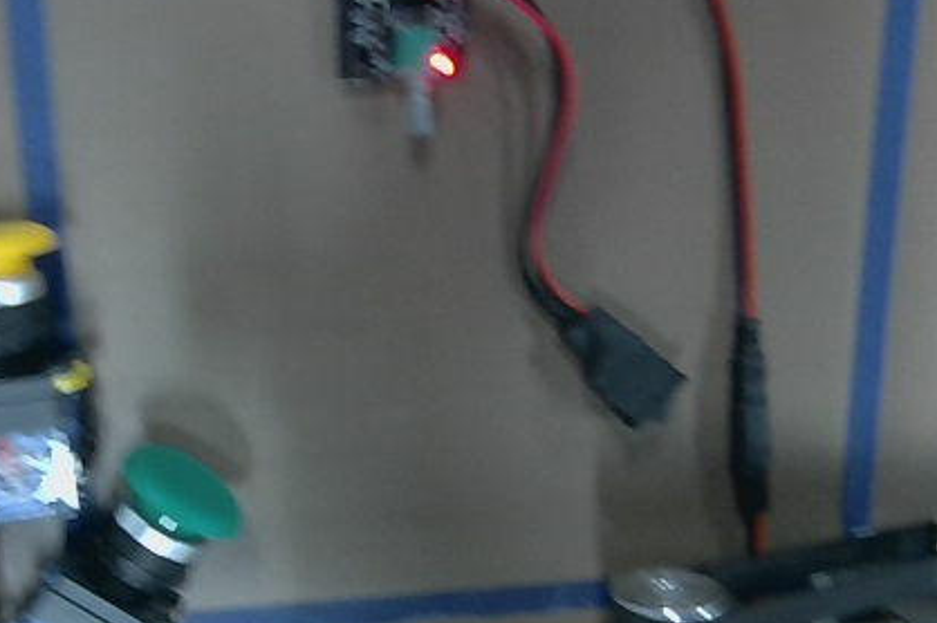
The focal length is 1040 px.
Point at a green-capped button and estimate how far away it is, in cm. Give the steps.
Position in the image: (178, 494)
Edges: (126, 460), (236, 533)
Size in the image = √((236 - 126)² + (533 - 460)²) = 132 px
Real size ≈ 3.6 cm
Distance from the camera = focal length × real size / size in the image = 1040 × 3.6 / 132 = 28.4 cm
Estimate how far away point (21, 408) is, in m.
0.274
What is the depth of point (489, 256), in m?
0.301
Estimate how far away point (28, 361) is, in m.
0.276
